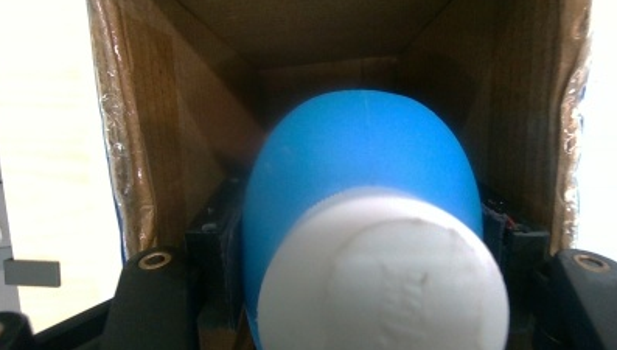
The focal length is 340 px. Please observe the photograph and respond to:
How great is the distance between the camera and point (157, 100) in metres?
0.08

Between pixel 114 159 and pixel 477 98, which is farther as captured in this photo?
pixel 477 98

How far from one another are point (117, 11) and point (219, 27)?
0.204ft

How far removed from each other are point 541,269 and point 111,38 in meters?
0.10

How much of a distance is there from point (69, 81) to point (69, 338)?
0.24 meters

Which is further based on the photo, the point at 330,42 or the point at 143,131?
the point at 330,42

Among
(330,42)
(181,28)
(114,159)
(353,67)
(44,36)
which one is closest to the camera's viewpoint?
(114,159)

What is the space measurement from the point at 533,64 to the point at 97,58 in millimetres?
95

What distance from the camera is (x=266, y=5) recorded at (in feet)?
0.37

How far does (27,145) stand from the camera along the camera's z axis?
9.95 inches

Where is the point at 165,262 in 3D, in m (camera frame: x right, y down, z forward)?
(-0.029, 0.018, 0.068)

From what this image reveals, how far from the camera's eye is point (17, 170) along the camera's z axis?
255mm

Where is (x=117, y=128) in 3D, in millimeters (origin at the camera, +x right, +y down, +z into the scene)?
(-40, -10, 71)

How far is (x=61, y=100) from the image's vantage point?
247 mm

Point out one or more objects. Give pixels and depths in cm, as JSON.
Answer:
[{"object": "box", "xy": [328, 33], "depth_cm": 15.6}, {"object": "blue bulb", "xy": [359, 156], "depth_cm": 6.9}]

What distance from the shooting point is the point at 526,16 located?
0.08m

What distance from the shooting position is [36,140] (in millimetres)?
252

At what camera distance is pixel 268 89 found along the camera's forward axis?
9.03 inches
